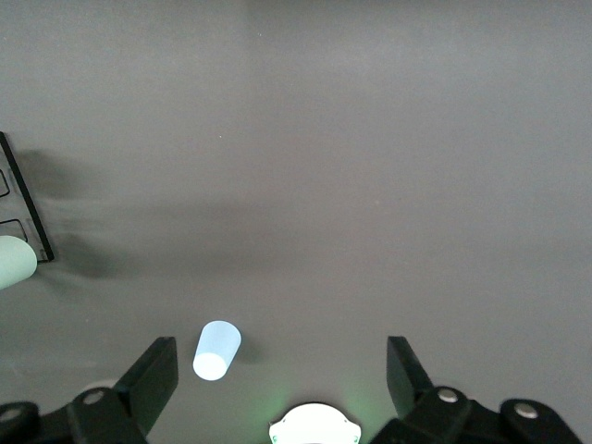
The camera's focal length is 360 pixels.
Is the blue cup at (218, 350) more than 0.03 meters in width? Write 1 for yes and 0 for no.
1

How long do you think the blue cup at (218, 350) is (meters)? Digits only.
0.105

Give me the range from the camera to the mint cup at (14, 263). (Unit: meters) Digits only.
0.518

How far does the blue cup at (218, 350) sit from the mint cup at (14, 263) (meters)? Digits only.
0.333

